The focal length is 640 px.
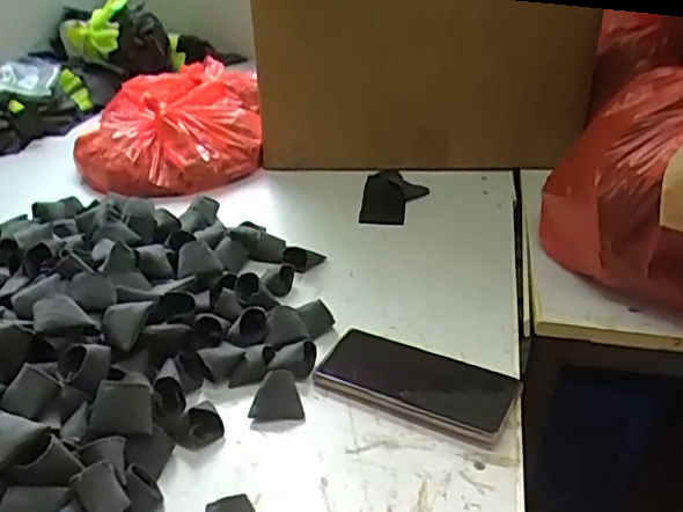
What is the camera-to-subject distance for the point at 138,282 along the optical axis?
0.613 m

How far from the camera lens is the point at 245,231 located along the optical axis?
710mm

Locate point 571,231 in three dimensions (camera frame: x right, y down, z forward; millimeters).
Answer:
(247, -27, 691)

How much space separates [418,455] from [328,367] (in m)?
0.152

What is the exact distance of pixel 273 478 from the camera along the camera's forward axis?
470mm

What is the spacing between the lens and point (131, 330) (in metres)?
0.518

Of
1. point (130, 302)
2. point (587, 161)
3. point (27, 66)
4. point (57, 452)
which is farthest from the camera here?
point (27, 66)

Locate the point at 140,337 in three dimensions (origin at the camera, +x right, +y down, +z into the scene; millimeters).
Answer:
(-165, 67, 528)

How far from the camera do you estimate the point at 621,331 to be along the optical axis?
0.596m

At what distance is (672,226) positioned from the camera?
539mm

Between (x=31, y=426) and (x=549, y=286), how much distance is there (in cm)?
48.6

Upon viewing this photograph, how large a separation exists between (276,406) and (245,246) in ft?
0.793

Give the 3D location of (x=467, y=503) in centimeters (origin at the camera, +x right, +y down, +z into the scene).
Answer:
(8.7, 17.2, 44.8)

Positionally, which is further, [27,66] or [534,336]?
[27,66]

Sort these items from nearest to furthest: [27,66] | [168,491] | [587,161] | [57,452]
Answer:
[57,452], [168,491], [587,161], [27,66]

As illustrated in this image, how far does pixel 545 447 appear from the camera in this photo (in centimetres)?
88.2

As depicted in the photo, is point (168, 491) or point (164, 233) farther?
point (164, 233)

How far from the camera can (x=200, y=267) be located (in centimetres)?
64.1

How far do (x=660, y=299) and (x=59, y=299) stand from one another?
52.6 cm

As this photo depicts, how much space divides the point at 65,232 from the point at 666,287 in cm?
61.1

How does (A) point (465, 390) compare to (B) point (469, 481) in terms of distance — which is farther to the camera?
(A) point (465, 390)

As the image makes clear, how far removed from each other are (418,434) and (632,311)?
0.861ft

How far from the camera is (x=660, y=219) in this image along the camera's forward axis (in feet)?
1.791
